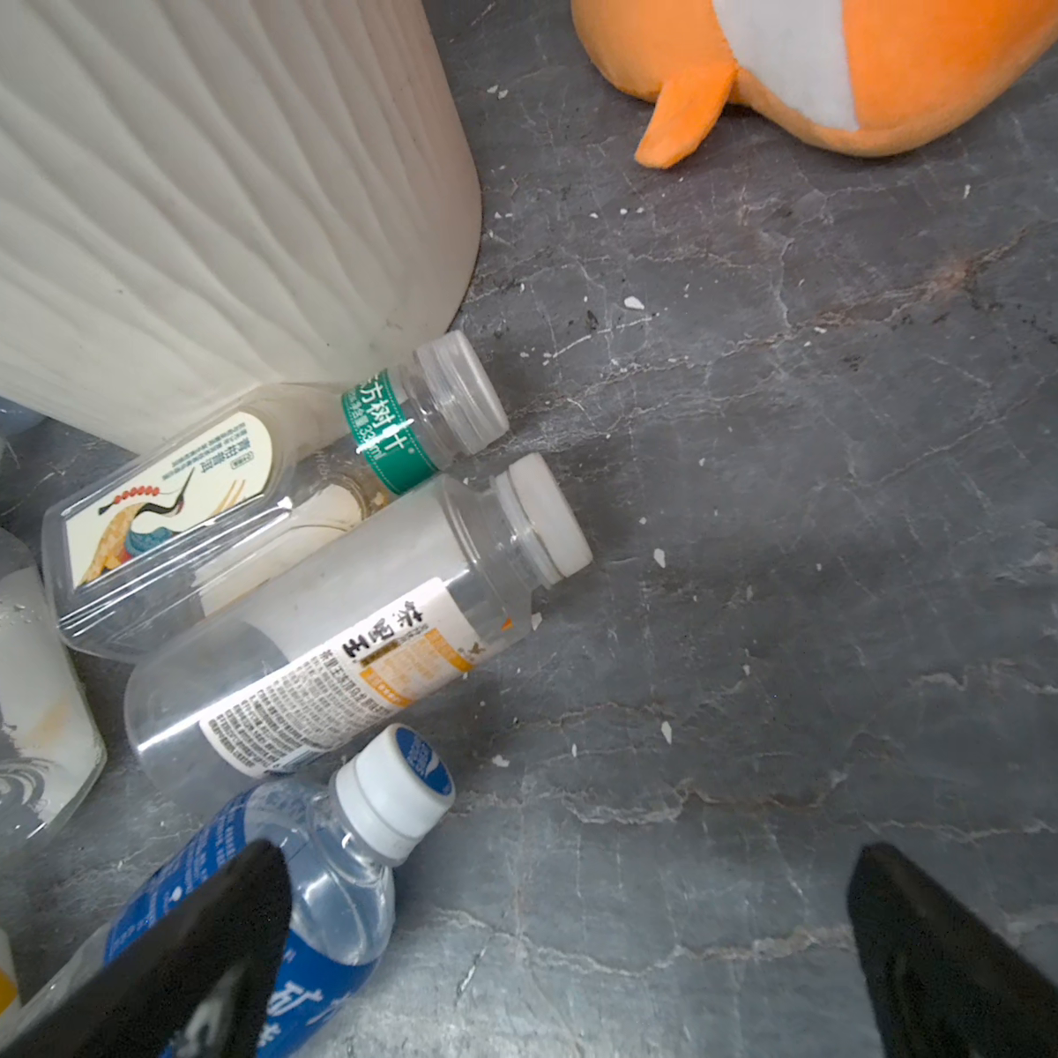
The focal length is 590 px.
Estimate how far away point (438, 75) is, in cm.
23.3
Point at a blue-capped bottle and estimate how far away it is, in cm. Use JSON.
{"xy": [347, 828], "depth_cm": 16.6}
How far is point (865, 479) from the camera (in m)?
0.210
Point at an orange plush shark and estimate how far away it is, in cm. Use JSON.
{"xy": [870, 75], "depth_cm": 18.7}
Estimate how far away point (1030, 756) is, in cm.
17.5
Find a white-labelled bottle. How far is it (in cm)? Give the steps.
Position in the image: (160, 545)
Edge pixels: (53, 607), (479, 361)
Size in the image = sqrt((479 - 53)^2 + (607 - 361)^2) = 492 px
Actual size ≈ 16.0 cm
Depth = focal length * actual size / size in the image = 590 * 16.0 / 492 = 19.2 cm
